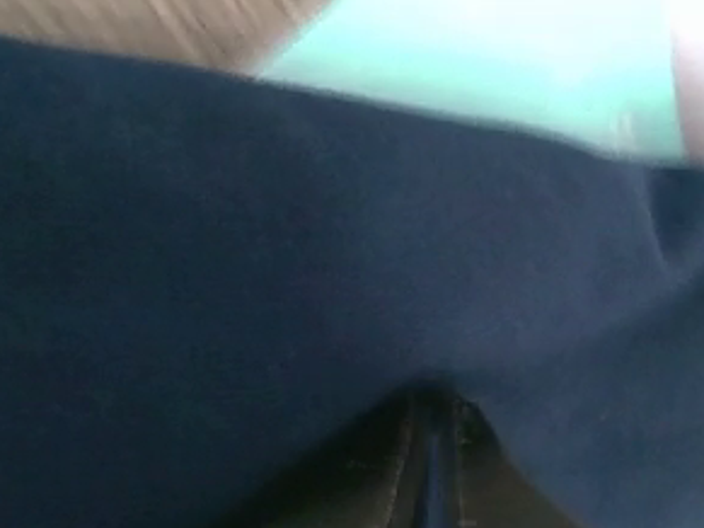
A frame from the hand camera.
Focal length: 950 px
| viewer distance to point x=453, y=463 | 11.2 cm |
| point x=264, y=313 camera depth | 12.1 cm |
| distance camera to point x=487, y=337 | 14.7 cm |
| lens-to-point x=352, y=216 distance | 12.8 cm |
| closer to viewer point x=337, y=323 vs point x=22, y=27 | point x=22, y=27 |
| point x=523, y=495 depth from viewpoint | 9.8 cm |
